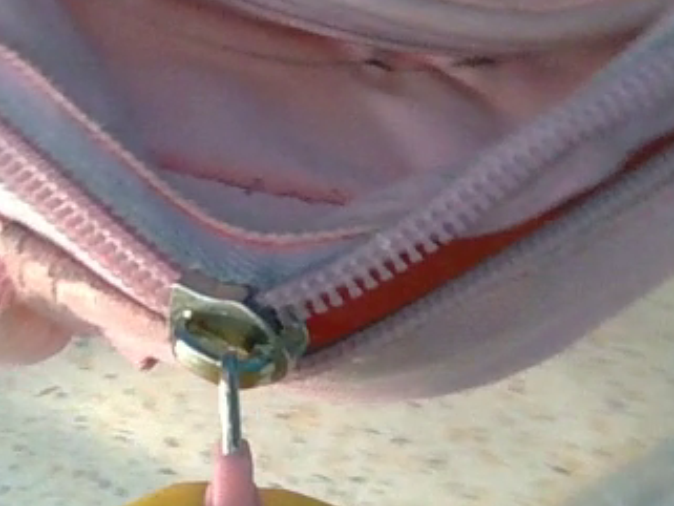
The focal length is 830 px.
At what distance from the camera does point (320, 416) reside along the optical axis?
218 mm

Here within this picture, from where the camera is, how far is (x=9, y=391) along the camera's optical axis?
232mm

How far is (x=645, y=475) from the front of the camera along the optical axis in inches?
7.80

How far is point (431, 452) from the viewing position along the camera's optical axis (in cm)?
21.2

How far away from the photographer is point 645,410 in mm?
207

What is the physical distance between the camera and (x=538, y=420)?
21.0cm

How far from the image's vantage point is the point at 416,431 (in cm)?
21.4

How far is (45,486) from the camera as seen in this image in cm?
22.5

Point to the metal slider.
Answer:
[234,339]

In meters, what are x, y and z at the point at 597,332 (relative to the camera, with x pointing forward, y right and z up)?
(0.213, 0.063, -0.019)
